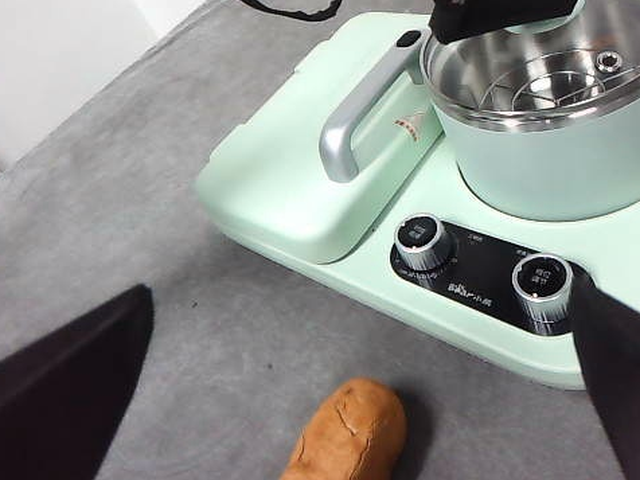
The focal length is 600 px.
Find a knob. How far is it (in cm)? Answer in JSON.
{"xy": [422, 240], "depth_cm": 38.2}
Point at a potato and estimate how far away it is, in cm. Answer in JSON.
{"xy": [351, 441], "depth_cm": 33.7}
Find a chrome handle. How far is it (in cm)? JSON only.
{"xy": [401, 58], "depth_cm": 44.5}
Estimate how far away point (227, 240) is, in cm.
56.8
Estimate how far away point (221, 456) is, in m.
0.413
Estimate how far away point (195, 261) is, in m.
0.563
